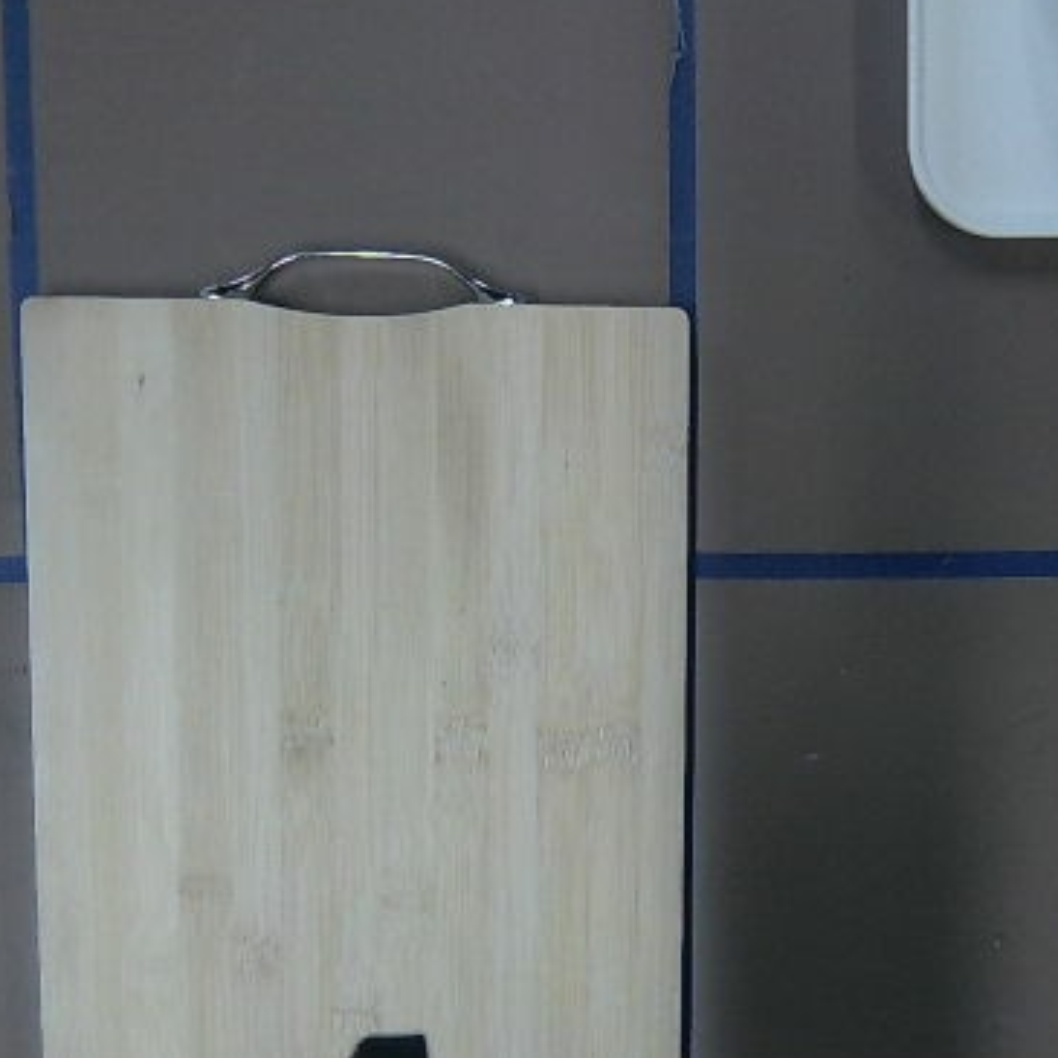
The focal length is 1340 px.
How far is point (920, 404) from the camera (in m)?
0.512
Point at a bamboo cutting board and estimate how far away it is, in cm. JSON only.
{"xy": [360, 563], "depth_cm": 50.5}
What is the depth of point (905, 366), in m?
0.510
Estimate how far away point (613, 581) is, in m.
0.508
